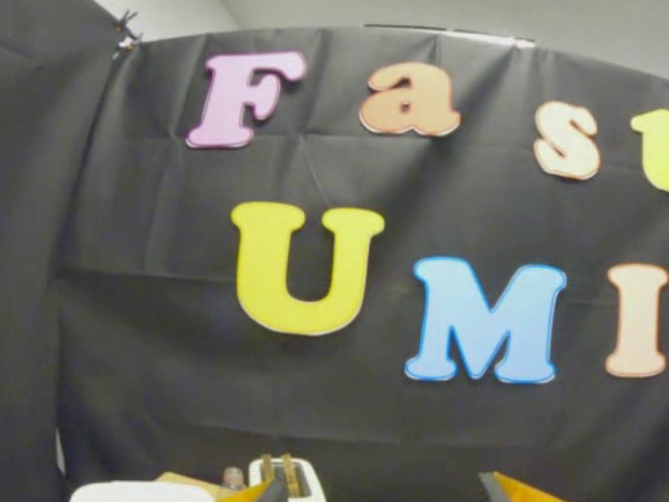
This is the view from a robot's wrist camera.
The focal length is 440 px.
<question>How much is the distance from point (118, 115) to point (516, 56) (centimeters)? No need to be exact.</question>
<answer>114 cm</answer>
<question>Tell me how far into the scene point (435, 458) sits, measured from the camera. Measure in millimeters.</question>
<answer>869 mm</answer>
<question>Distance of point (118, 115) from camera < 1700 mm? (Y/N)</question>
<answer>Y</answer>
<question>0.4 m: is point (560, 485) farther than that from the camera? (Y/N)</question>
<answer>Y</answer>
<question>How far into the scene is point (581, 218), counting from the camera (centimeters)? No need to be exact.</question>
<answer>90 cm</answer>
